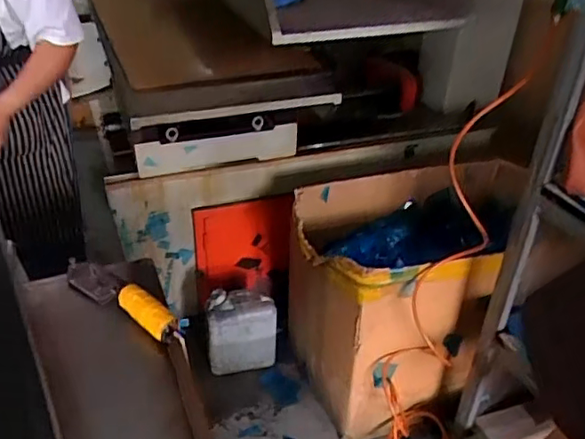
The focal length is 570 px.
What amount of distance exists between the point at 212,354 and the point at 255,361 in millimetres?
146

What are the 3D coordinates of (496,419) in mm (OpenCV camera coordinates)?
(511, 507, 1469)

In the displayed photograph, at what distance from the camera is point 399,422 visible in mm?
1482

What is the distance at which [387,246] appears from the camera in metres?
1.695

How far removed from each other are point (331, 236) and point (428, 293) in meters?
0.416

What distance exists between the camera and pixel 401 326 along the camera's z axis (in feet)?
4.509

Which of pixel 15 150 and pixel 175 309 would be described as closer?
pixel 15 150

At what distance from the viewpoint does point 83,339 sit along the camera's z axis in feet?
2.472

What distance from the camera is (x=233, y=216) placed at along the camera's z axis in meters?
1.812

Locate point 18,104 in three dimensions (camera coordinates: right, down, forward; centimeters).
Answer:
(-63.6, -26.7, 129.5)

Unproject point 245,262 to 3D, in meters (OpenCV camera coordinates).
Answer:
(-0.159, 0.147, 1.920)

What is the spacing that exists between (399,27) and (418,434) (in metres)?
1.055

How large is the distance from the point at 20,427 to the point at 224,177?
42.47 inches

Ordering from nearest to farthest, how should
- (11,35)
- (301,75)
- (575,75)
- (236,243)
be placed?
(575,75) < (11,35) < (301,75) < (236,243)

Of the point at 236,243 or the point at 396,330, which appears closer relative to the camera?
the point at 396,330

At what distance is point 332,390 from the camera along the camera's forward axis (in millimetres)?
1527

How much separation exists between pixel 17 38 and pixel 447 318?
3.792 feet

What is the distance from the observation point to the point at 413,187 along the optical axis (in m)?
1.765

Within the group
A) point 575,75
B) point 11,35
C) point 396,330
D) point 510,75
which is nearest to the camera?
point 575,75

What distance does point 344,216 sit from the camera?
5.561 ft

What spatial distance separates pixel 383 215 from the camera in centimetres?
176.6

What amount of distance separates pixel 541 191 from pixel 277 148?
87.0 centimetres
